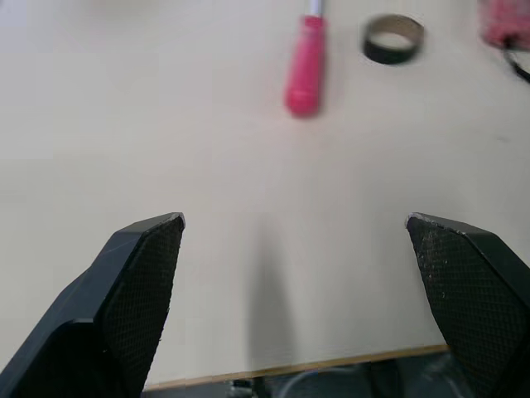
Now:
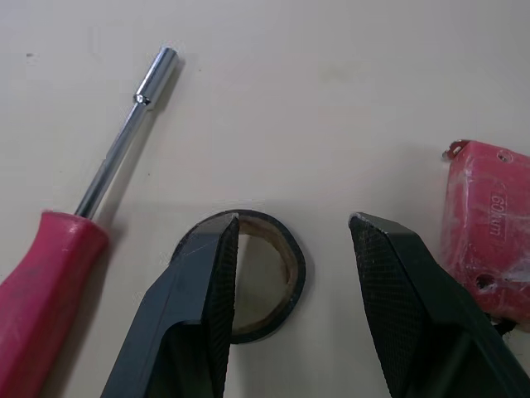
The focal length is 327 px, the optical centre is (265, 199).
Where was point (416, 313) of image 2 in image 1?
on the gripper
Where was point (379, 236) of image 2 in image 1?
on the gripper
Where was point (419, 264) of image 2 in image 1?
on the gripper
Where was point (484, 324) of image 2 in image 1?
on the gripper
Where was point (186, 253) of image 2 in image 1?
on the gripper
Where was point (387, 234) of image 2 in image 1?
on the gripper
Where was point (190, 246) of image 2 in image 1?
on the gripper
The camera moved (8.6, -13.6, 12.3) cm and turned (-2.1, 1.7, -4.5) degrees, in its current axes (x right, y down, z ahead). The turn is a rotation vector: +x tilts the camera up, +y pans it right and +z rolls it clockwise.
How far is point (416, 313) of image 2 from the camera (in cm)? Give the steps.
Match in image 1: it moves with the camera, so can't triangulate
Depth by eye ≈ 5.9 cm
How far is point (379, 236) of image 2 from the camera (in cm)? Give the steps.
Match in image 1: it moves with the camera, so can't triangulate
Depth by eye ≈ 7.7 cm
